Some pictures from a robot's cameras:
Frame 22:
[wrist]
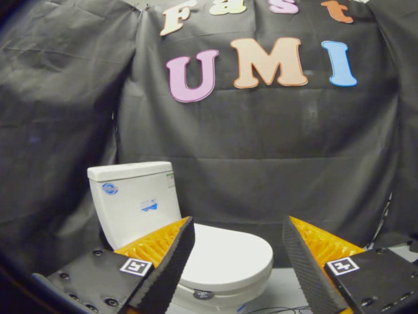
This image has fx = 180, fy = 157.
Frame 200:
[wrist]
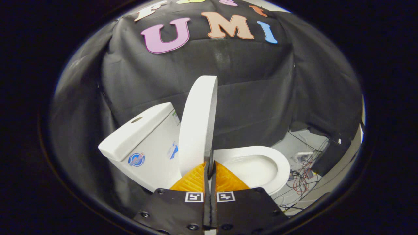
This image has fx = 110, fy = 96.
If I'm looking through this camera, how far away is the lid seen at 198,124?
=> 4.9 inches
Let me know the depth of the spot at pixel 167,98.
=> 22.0 inches
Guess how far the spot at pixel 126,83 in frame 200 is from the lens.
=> 17.2 inches
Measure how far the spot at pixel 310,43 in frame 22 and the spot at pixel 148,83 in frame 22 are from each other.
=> 34.8 inches
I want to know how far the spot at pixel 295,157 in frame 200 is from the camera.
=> 24.7 inches
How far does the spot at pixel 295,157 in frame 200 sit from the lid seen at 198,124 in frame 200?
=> 36.6 inches
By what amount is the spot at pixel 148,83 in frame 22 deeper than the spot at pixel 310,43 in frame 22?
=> 12.8 inches
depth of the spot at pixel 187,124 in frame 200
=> 4.9 inches
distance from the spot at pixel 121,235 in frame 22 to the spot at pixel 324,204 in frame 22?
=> 32.5 inches
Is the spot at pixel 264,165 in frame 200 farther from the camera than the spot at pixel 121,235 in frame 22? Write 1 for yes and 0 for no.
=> 0
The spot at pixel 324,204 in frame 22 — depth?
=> 26.9 inches
